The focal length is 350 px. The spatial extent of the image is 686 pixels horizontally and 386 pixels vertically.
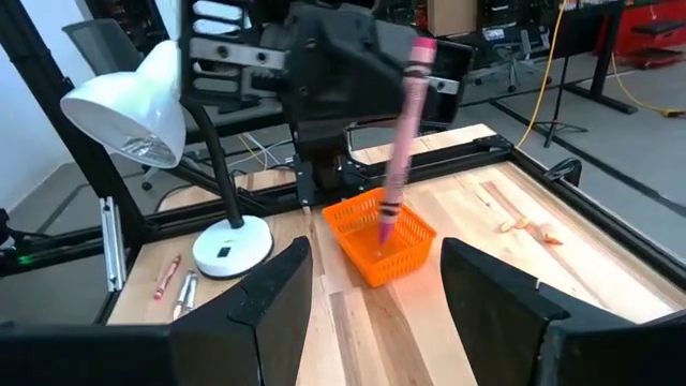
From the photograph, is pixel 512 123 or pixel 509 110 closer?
pixel 512 123

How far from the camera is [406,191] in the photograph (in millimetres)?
665

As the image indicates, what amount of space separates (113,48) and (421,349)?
2.875 m

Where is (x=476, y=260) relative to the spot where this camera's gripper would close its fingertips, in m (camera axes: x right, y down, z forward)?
(0.021, -0.001, -0.022)

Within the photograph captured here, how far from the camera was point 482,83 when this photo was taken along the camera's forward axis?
3562mm

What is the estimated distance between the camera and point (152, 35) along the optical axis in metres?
2.964

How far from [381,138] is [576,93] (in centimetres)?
187.8

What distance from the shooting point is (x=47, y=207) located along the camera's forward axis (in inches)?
100.77

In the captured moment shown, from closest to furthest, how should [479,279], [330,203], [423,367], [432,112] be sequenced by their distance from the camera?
[479,279]
[432,112]
[423,367]
[330,203]

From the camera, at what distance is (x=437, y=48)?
233 millimetres

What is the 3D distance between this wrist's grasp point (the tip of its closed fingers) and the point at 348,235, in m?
0.465

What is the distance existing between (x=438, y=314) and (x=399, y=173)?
0.326m

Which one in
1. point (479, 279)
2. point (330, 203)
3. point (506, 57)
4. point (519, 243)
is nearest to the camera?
point (479, 279)

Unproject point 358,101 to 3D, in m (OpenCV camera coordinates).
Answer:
(0.004, -0.046, 0.176)

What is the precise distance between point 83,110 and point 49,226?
2630 millimetres

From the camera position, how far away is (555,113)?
8.684ft

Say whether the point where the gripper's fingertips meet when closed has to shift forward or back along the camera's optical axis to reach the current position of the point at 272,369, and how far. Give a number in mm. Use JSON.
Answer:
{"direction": "back", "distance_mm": 43}

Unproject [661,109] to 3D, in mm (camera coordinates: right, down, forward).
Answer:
(2337, -616, 2573)

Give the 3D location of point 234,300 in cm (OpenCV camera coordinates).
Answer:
(-2.2, 2.0, 6.4)

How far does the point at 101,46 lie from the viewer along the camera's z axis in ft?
7.552

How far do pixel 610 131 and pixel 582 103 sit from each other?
22.09 inches

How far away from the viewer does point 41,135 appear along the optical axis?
2822mm

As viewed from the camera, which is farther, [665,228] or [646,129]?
[646,129]

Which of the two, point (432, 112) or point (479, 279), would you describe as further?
point (432, 112)

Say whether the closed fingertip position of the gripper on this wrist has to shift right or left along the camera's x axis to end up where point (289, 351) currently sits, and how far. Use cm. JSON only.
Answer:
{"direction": "left", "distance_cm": 2.4}

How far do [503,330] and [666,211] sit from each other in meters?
2.260

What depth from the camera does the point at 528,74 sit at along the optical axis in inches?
137.37
